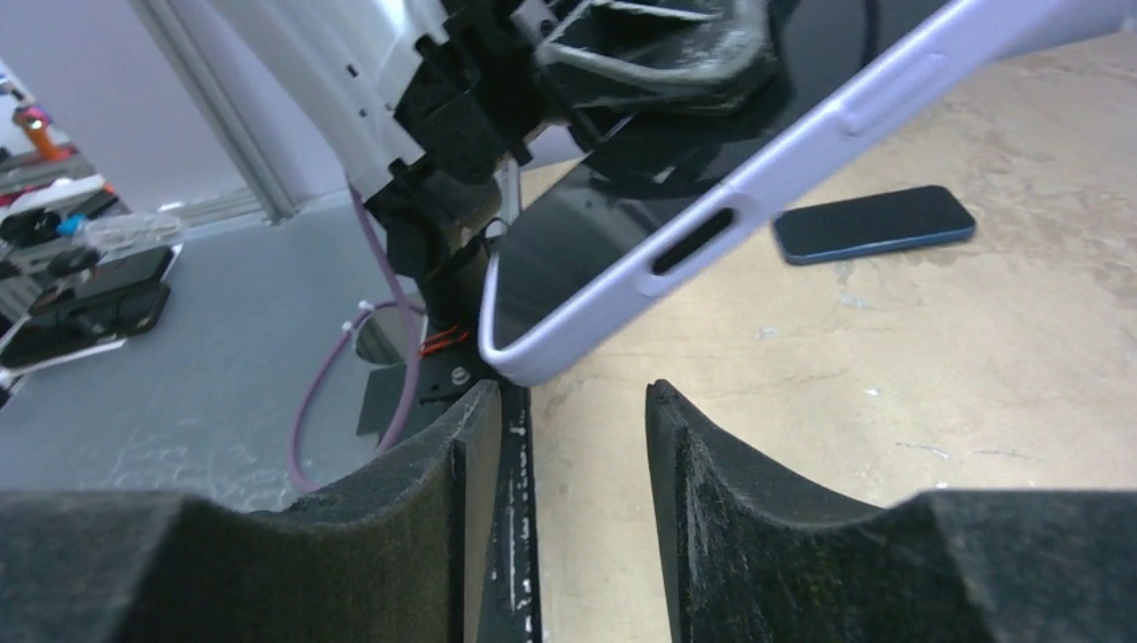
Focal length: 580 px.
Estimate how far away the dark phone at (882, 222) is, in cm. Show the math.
Physical size ≈ 14.8 cm
Endpoints: (776, 239), (966, 210)
Size in the image = √((966 − 776)² + (239 − 210)²) = 192 px
Depth = focal length × physical size ÷ size in the image = 580 × 14.8 ÷ 192 = 44.7 cm
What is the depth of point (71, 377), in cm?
55.9
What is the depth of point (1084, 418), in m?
0.33
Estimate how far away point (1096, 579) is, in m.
0.03
